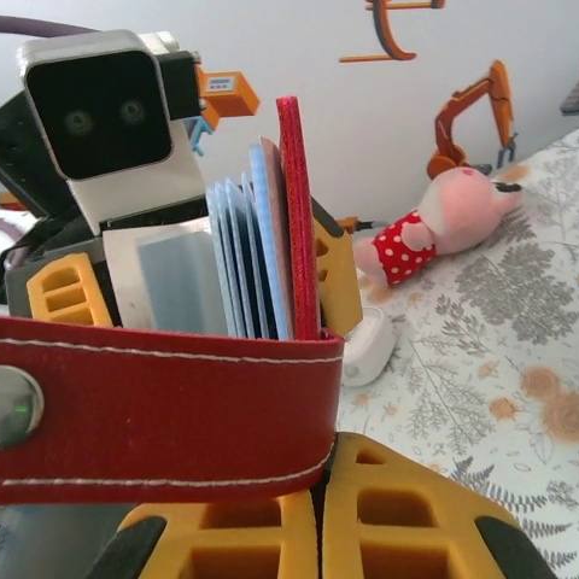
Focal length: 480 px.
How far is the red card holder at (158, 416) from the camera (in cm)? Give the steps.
Actual size ~ 2.2 cm
Edge pixels: (136, 331), (136, 502)
Size in the image = 502 - 331 = 171 px
Distance from the camera = focal length * actual size / size in the image = 480 * 2.2 / 171 = 6.2 cm
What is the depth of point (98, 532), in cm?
58.5
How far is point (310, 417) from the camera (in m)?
0.070
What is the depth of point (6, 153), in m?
0.220
